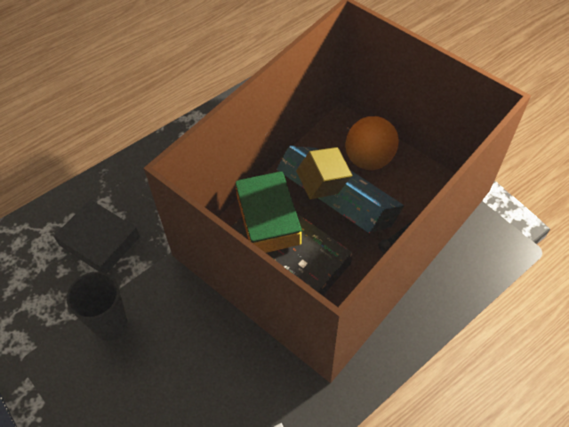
The z-distance from the camera to the cube seen at (324, 173) is 0.89 m.
The distance from the camera to the box seen at (351, 197) comes out to 0.94 m.
The distance from the camera to the sponge seen at (268, 212) comes out to 0.93 m.
The camera's distance to point (122, 142) is greater than its distance to the bolt seen at (391, 240) by 0.91 m.
Judging by eye, point (300, 417) is 0.87 m from the camera.
Point (102, 269) sits 0.97 m from the camera.
The distance from the camera to point (340, 134) is 1.11 m.
